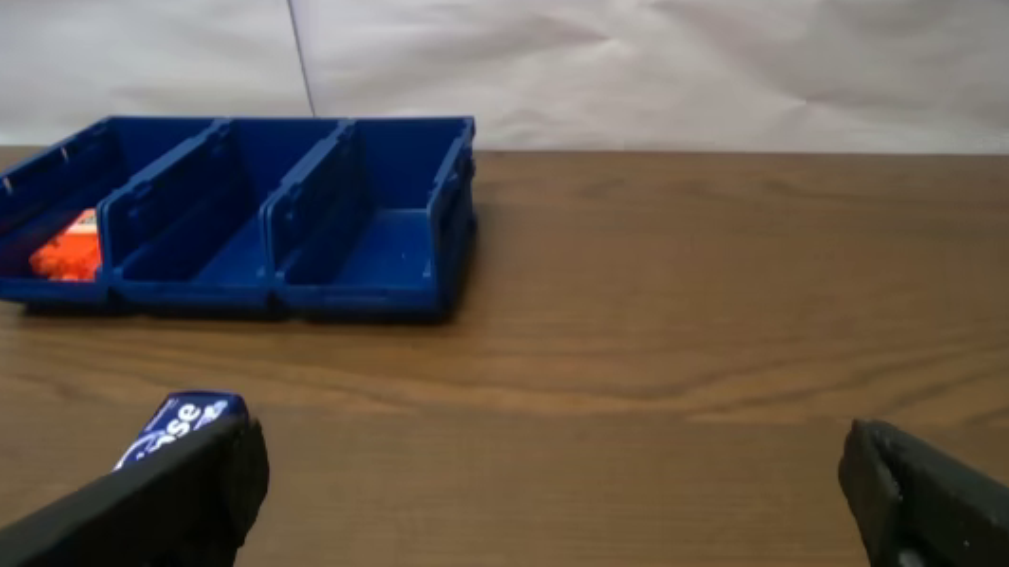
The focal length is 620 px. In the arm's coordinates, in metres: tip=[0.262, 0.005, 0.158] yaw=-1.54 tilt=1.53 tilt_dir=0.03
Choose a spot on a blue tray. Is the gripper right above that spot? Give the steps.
Blue tray: at (304, 215)
Where the gripper would land: below the image
Error right in the image: about -0.166 m
Error up in the image: about 0.263 m
Image right, in the arm's axes = (cos(yaw), sin(yaw)) = (cos(-1.54), sin(-1.54)) = (0.031, -1.000)
Image up, in the arm's axes = (-sin(yaw), cos(yaw)) = (1.000, 0.031)
Move = error right * image right + error up * image up = -0.166 * (0.031, -1.000) + 0.263 * (1.000, 0.031) = (0.258, 0.174) m
Goal = tip + move = (0.262, 0.005) + (0.258, 0.174) = (0.520, 0.179) m
Distance to move = sqrt(0.258^2 + 0.174^2) = 0.311 m
Lined up (within 0.02 m)? 0.311 >= 0.02, so no
